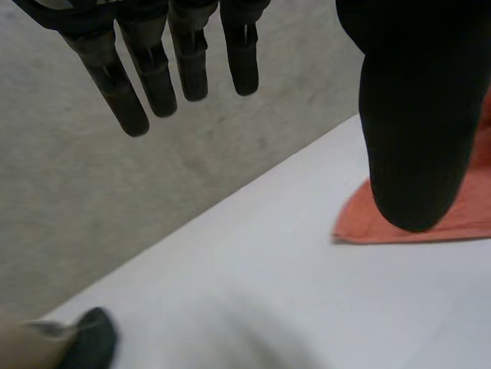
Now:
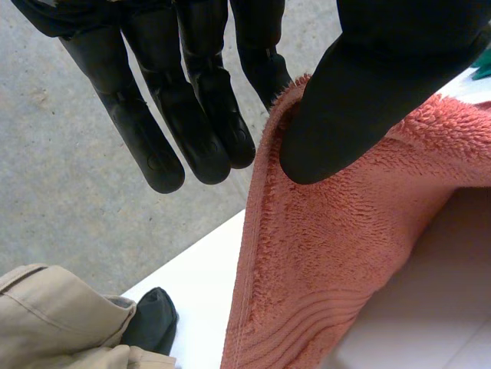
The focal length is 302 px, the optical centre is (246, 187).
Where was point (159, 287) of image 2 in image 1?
[98, 308]
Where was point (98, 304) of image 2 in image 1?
[24, 336]
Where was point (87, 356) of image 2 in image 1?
out of view
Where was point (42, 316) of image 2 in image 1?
out of view
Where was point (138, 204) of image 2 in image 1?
[82, 209]
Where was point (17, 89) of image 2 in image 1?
out of view
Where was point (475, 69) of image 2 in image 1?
hidden
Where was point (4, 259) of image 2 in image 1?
out of view
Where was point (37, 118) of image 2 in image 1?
out of view
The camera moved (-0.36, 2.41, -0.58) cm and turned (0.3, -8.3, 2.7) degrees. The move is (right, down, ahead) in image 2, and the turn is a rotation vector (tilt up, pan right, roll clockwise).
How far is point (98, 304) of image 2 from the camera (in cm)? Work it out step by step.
In image 1: (24, 336)
Lens distortion: small
With the camera's turn undone = (24, 336) rotated by (-0.3, 8.3, -2.7) degrees = (91, 334)
Disparity in y = 334 - 304 = 30 px
Pixels from centre = 334 - 187 = 147 px
Depth = (focal length * move down - pixels from centre * move ahead) / disparity = (302 * 2.41 - 147 * (-0.58)) / 30 = (727.82 - (-85.26)) / 30 = 813.08 / 30 = 27.1 cm
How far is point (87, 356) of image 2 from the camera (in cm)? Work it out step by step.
In image 1: out of view, so can't triangulate
Depth ≈ 26.1 cm
